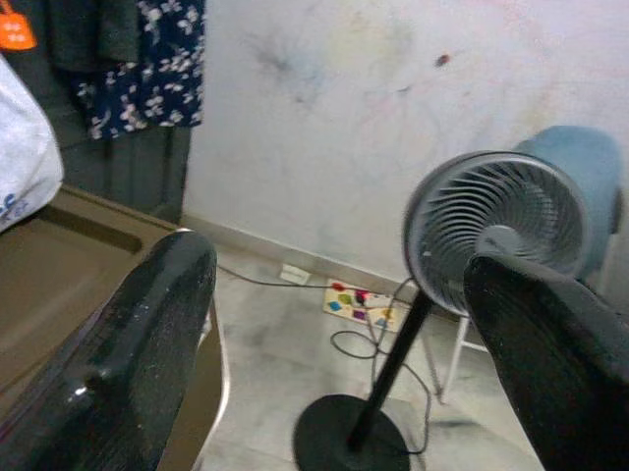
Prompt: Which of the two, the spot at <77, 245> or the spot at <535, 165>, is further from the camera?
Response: the spot at <535, 165>

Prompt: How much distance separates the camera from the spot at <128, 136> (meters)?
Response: approximately 1.024 meters

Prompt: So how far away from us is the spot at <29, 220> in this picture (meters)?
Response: approximately 0.328 meters

